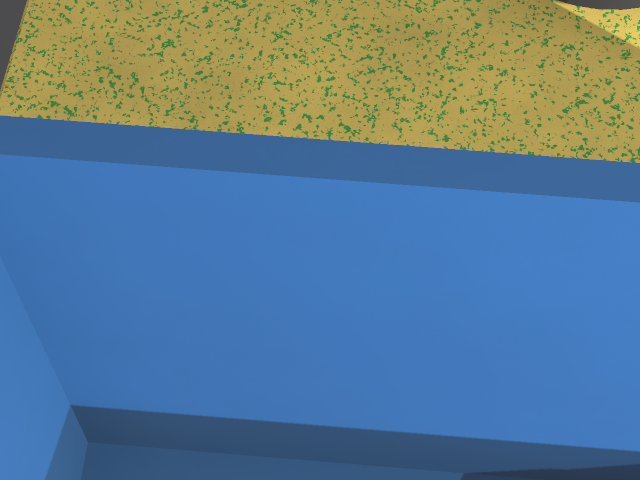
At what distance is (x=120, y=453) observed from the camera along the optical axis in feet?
1.60

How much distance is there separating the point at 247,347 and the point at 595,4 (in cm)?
30.4

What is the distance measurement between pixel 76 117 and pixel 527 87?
0.22m

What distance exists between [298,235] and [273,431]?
0.16m

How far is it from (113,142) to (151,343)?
0.364ft

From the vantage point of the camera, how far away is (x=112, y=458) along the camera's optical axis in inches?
19.16

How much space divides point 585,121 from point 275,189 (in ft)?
1.01

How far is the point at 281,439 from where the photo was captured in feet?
1.53

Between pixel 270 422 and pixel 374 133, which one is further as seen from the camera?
pixel 374 133

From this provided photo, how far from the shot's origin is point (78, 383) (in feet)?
1.42

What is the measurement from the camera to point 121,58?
0.59 meters

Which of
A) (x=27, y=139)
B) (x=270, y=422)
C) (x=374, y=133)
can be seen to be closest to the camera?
(x=27, y=139)

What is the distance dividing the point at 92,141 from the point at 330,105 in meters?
0.28

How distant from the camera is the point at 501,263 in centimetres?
32.8

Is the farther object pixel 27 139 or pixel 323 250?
pixel 323 250

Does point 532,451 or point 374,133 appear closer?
point 532,451

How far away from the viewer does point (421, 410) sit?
1.406 feet

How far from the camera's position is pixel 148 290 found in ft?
1.18

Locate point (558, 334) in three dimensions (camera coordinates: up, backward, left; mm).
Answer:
(-29, -364, -73)

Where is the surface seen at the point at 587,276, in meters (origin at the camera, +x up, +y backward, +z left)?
(-0.010, -0.330, -0.074)

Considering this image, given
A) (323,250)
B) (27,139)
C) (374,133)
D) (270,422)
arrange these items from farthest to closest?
(374,133) > (270,422) > (323,250) > (27,139)

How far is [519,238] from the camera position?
315 mm

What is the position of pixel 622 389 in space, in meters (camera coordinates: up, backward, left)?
(-0.050, -0.397, -0.100)
